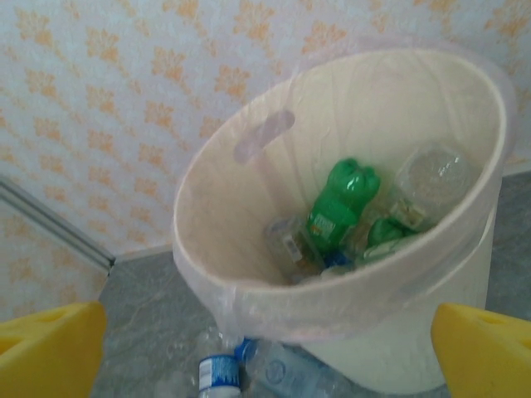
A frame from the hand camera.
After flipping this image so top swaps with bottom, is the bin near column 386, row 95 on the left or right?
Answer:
right
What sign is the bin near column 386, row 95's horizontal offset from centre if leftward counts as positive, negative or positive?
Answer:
negative
